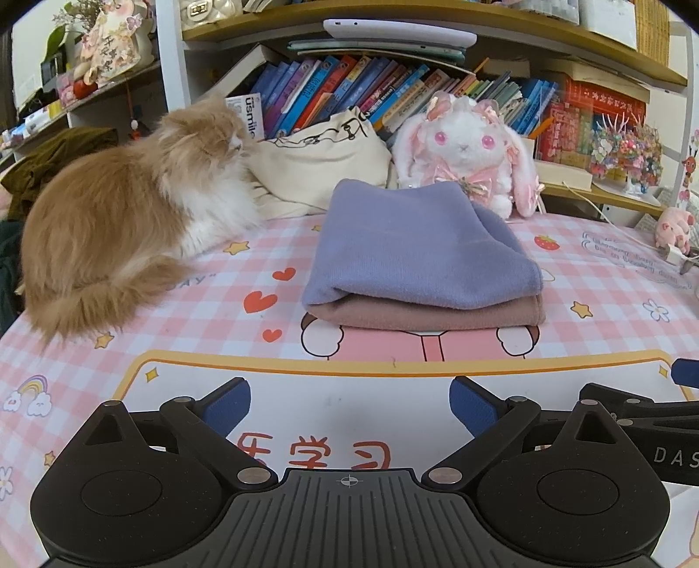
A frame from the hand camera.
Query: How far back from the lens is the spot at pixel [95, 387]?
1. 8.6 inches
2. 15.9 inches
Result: 1.
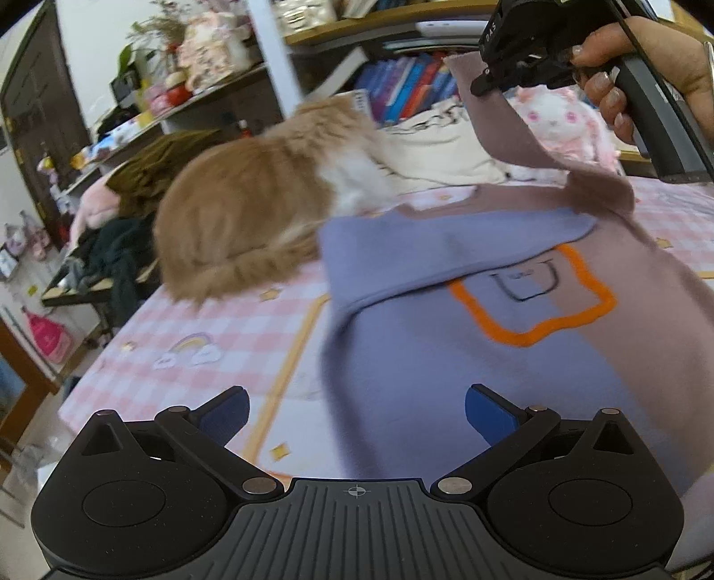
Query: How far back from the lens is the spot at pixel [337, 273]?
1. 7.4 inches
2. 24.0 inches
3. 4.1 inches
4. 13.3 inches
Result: 4.
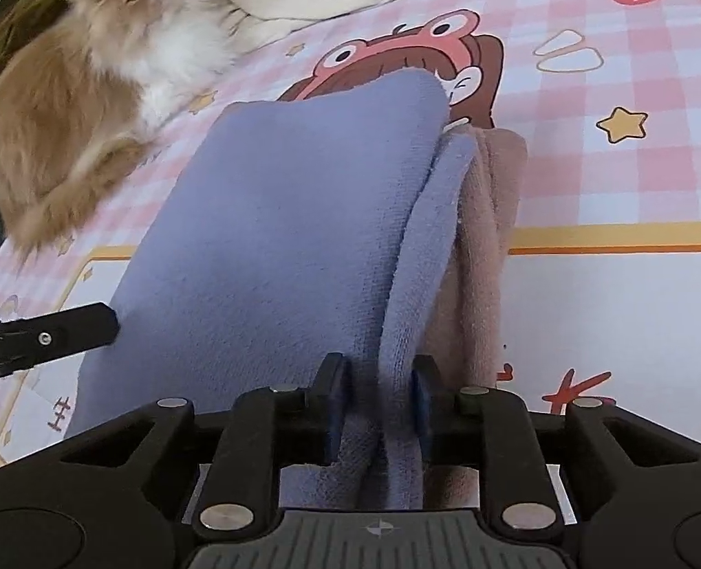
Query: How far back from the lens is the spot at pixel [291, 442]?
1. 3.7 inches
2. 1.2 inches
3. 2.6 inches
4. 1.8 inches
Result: 1.
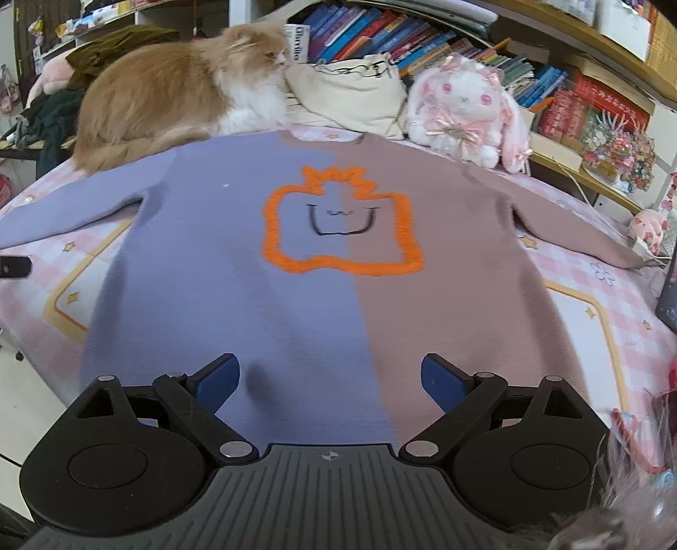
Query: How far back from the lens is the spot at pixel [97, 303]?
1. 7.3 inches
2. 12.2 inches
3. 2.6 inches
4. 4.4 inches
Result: 1.
